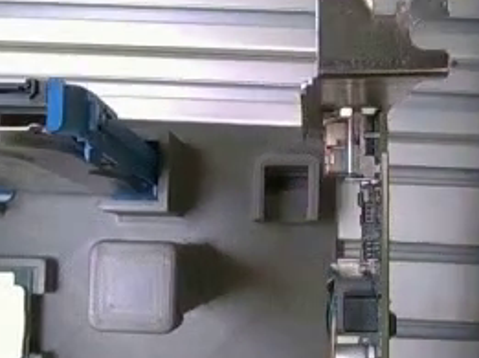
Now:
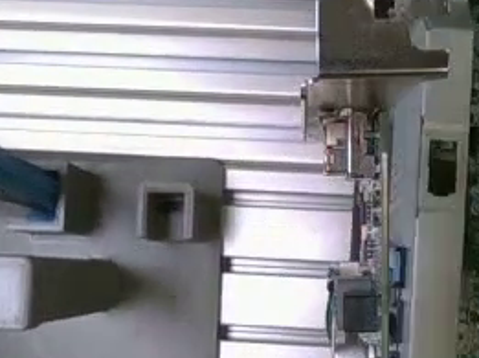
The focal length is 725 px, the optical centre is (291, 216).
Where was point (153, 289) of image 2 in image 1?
[258, 278]
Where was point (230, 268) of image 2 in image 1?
[346, 253]
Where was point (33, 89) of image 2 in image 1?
[116, 48]
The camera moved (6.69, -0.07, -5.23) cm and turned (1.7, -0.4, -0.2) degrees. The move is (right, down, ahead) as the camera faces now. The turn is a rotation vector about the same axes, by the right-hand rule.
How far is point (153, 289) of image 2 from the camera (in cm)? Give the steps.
Same point in image 1: (258, 278)
Lens distortion: small
Without the rotation = (258, 278) rotated by (-1.7, 0.4, 0.2) degrees = (263, 300)
Parallax in x = 263 − 153 = 110 px
Pixels from centre = 263 − 291 = -28 px
Depth = (focal length × move right − pixels from centre × move ahead) ÷ parallax = (725 × 6.69 − (-28) × (-5.23)) ÷ 110 = (4850.25 − 146.44) ÷ 110 = 4703.81 ÷ 110 = 42.8 cm
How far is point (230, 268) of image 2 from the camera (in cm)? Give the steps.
Same point in image 1: (346, 253)
Lens distortion: small
Without the rotation = (346, 253) rotated by (-1.7, 0.4, 0.2) degrees = (351, 275)
Parallax in x = 351 − 230 = 121 px
Pixels from centre = 351 − 291 = 60 px
Depth = (focal length × move right − pixels from centre × move ahead) ÷ parallax = (725 × 6.69 − 60 × (-5.23)) ÷ 121 = (4850.25 − (-313.8)) ÷ 121 = 5164.05 ÷ 121 = 42.7 cm
